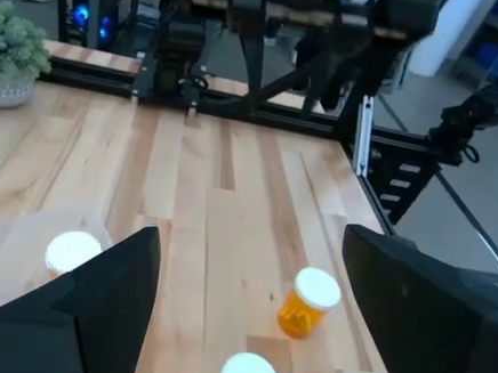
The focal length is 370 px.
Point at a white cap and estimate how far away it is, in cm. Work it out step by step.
Location: (316, 286)
Edge pixels: (300, 271), (334, 305)
Size in pixels = √((334 - 300)² + (305 - 271)²) = 48 px
Real size ≈ 4.4 cm
Distance from the camera = focal length · real size / size in pixels = 370 · 4.4 / 48 = 33.9 cm
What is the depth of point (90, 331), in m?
0.064
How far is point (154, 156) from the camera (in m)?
0.572
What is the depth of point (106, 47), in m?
2.595
